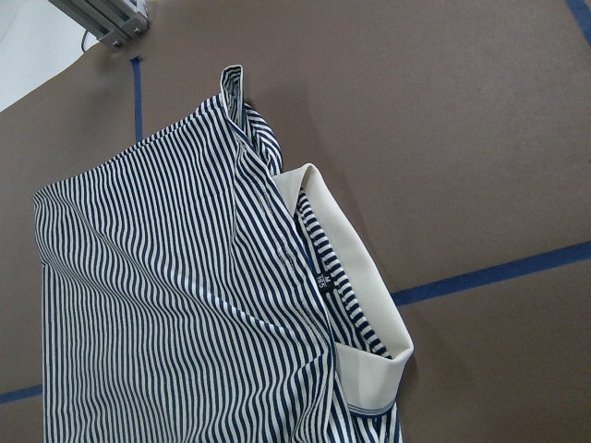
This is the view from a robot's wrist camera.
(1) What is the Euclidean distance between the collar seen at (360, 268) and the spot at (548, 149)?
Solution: ~0.144m.
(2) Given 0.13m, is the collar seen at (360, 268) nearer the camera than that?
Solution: No.
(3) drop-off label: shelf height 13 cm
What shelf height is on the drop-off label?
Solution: The label gives a shelf height of 13 cm.
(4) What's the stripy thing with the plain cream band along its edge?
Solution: It's a striped garment, probably a shirt, with a cream collar.
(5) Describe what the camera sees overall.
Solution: A striped piece of clothing is lying on a flat brown surface marked with strips of tape. It's loosely laid out with some wrinkles and runs off the bottom of the frame. A bit of metal hardware and a pale area show in the top left corner.
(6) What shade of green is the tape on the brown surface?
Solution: Not green, the tape is blue.
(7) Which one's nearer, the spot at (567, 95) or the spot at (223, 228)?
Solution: The spot at (567, 95).
